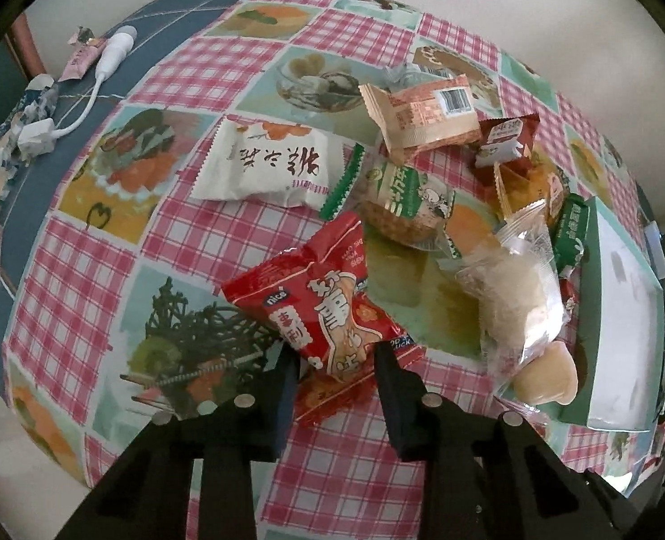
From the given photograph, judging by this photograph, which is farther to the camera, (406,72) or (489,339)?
(406,72)

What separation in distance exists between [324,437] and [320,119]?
0.695ft

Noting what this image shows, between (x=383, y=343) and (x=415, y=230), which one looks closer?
(x=383, y=343)

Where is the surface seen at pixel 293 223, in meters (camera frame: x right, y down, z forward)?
(-0.023, -0.028, 0.161)

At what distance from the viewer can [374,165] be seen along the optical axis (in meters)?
0.151

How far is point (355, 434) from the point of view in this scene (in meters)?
0.133

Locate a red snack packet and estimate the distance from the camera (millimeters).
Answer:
[317,302], 112 millimeters

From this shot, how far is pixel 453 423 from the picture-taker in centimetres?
6.5

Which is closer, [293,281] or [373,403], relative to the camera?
[293,281]

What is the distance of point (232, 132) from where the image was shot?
6.13 inches

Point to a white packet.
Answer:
[263,163]

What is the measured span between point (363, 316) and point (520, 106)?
0.346m

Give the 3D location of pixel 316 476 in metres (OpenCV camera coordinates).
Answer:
(-0.009, 0.114, 0.122)

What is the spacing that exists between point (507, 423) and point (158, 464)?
0.321ft

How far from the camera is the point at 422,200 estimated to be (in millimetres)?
148

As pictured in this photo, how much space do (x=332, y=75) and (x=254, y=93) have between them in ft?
0.239

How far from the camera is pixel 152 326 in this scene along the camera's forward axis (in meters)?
0.133

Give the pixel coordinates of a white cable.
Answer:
(110,56)

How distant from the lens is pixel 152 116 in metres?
0.172

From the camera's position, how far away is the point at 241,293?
0.108 metres
